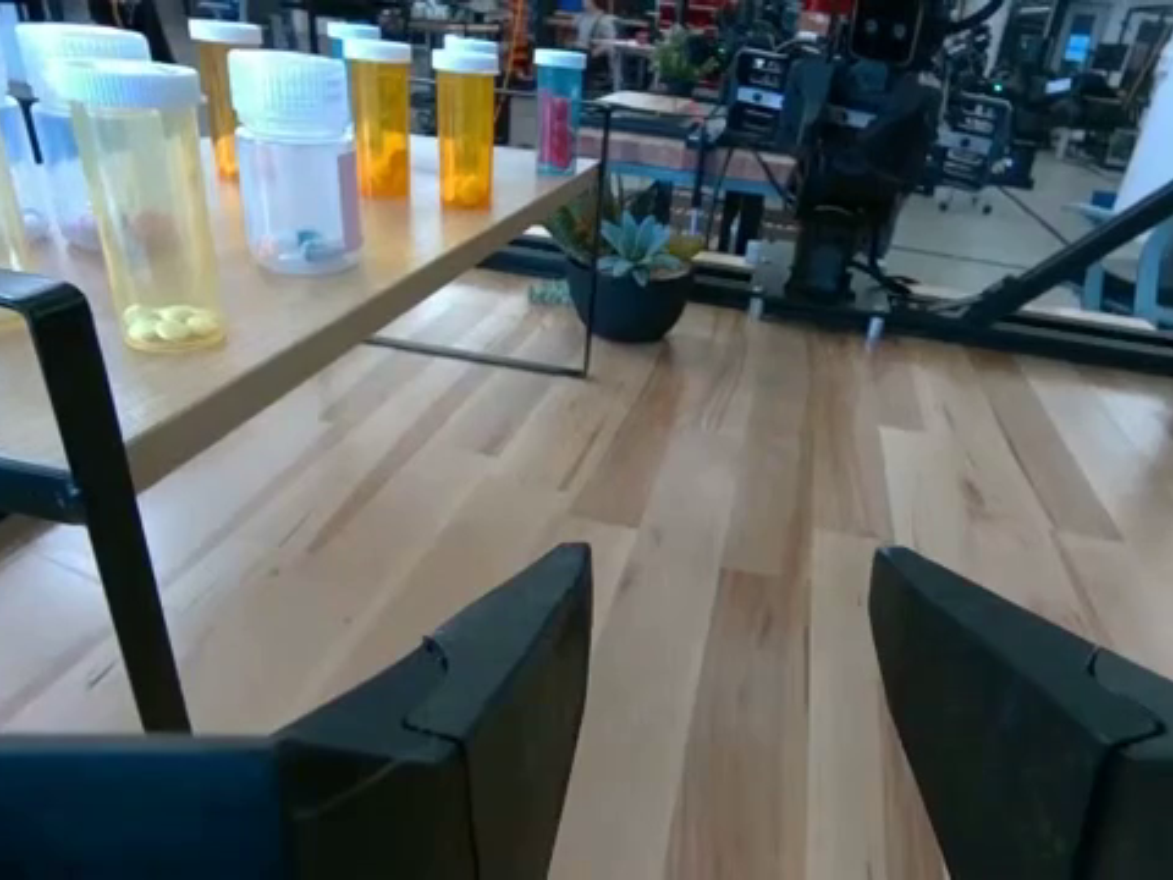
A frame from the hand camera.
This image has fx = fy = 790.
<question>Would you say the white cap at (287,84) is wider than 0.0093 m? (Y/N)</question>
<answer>Y.</answer>
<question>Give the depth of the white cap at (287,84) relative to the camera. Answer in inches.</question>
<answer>8.7 in.</answer>
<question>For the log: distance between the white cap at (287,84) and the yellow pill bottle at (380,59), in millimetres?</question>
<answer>115 mm.</answer>
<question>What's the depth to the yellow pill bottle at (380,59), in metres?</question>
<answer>0.320 m.</answer>
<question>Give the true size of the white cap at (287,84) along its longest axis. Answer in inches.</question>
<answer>1.2 in.</answer>
